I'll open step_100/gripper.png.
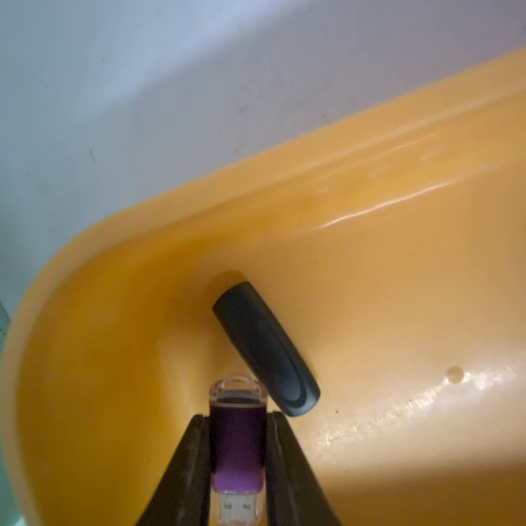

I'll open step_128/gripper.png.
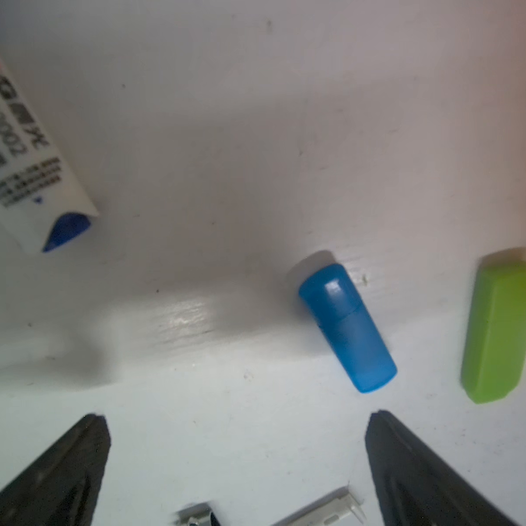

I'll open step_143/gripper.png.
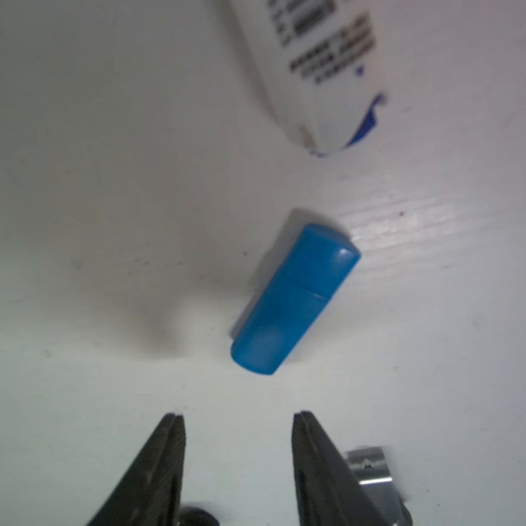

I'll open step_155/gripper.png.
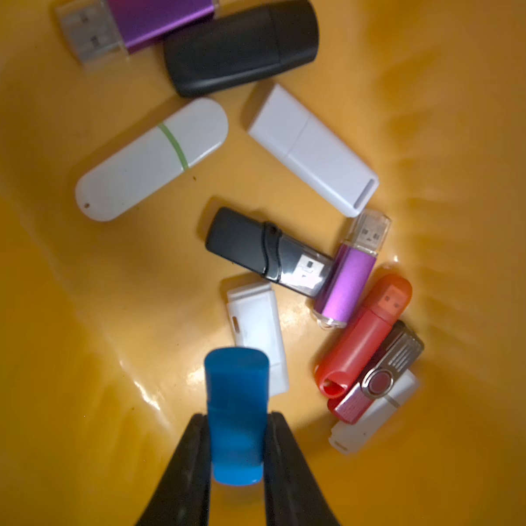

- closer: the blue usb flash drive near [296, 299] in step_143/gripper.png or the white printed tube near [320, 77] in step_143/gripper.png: white printed tube
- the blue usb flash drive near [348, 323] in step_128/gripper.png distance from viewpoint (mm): 98
